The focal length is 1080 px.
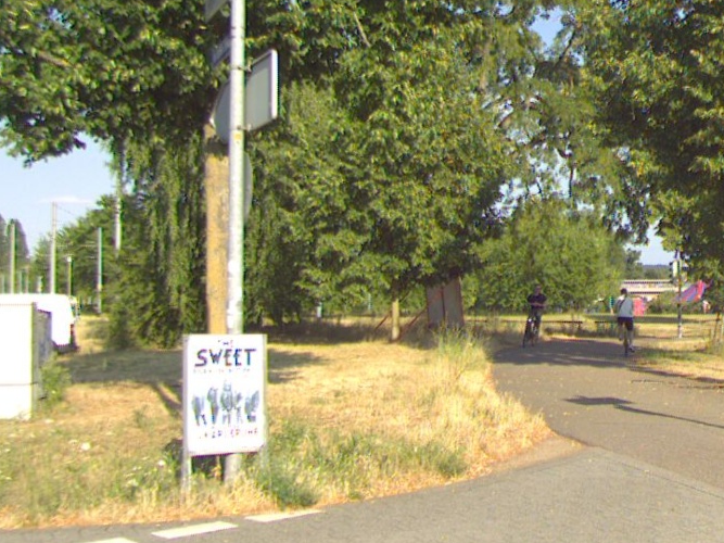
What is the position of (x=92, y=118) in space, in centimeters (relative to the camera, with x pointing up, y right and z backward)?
(151, -270, -1173)

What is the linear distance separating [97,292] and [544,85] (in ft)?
54.0

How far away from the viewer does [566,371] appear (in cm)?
2084

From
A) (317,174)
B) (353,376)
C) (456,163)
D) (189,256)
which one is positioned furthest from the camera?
(189,256)

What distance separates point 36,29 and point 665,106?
10472 millimetres

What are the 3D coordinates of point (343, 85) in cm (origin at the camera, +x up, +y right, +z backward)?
(210, -18, -1290)

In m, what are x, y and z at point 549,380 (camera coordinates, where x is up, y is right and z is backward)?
(-1.88, 3.37, -19.00)

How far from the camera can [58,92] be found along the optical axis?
11307 mm

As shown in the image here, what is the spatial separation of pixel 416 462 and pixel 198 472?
1788 mm

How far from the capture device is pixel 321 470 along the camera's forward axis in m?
8.96

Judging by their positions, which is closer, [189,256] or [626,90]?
[626,90]

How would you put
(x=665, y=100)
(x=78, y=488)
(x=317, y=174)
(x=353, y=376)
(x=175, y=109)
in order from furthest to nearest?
(x=317, y=174) > (x=353, y=376) > (x=665, y=100) > (x=175, y=109) > (x=78, y=488)

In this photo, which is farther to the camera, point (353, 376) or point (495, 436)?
point (353, 376)

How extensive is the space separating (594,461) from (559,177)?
32.3m

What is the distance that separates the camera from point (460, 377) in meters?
16.6

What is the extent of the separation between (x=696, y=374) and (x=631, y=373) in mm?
1285

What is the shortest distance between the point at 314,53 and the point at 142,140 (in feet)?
7.95

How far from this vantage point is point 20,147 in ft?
38.7

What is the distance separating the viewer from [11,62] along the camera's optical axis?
36.8 ft

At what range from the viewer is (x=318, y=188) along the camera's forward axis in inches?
1110

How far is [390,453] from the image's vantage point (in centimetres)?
932

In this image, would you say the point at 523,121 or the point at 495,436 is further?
the point at 523,121

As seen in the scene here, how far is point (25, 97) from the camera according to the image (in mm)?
11281
